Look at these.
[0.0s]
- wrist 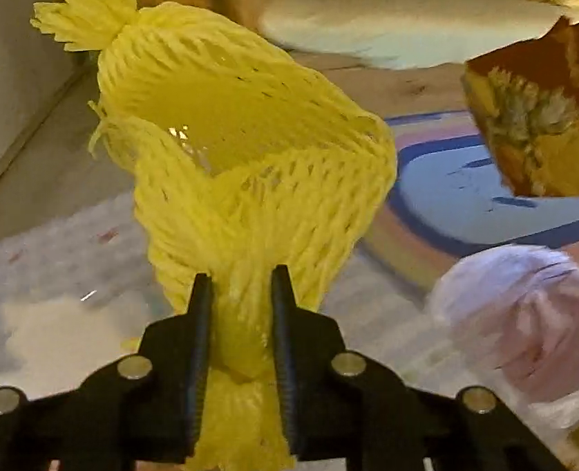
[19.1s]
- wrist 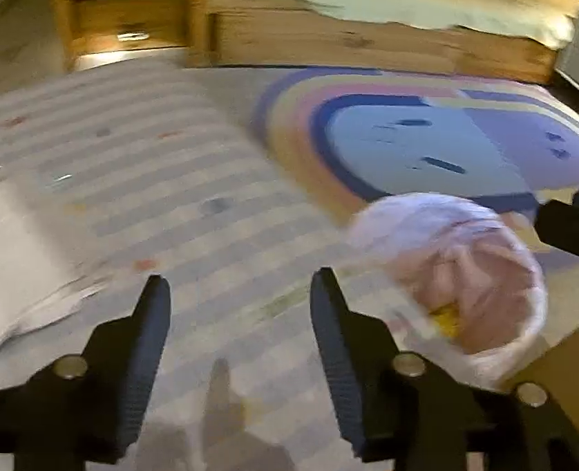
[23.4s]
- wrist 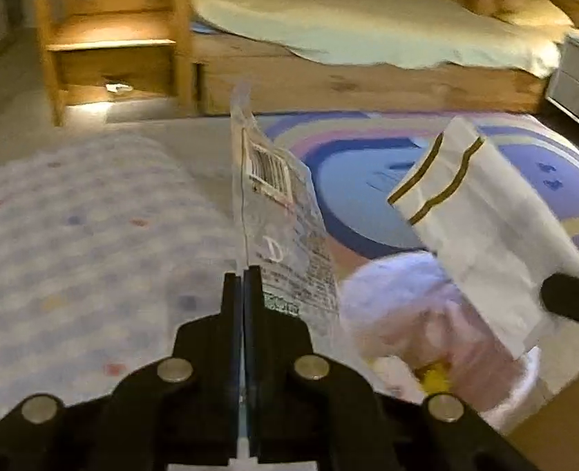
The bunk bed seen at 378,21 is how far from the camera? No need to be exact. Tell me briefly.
Approximately 126 centimeters.
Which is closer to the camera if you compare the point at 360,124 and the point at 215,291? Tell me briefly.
The point at 215,291, it seems.
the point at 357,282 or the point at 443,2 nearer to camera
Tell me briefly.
Should be the point at 357,282.
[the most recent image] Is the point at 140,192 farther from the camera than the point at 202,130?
nope
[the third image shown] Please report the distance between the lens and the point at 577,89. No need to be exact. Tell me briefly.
Estimated at 138 centimeters.
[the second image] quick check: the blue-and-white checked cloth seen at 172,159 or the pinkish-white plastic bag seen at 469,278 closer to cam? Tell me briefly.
The blue-and-white checked cloth is closer to the camera.
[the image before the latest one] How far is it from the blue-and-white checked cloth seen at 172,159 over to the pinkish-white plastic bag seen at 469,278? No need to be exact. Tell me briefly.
46 centimeters or so.
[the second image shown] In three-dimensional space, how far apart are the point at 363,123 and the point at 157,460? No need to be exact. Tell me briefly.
I'd say 112 centimeters.
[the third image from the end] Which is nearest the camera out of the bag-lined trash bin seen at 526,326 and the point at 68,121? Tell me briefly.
Should be the bag-lined trash bin seen at 526,326.
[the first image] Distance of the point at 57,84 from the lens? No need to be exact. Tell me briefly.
The camera is 192 centimeters from the point at 57,84.
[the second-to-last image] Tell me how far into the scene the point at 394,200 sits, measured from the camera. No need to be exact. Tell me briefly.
Somewhere near 55 centimeters.
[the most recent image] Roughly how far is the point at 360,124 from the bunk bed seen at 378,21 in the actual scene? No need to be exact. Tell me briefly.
approx 36 centimeters
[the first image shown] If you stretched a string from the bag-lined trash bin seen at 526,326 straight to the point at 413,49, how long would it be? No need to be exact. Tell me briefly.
Around 99 centimeters.
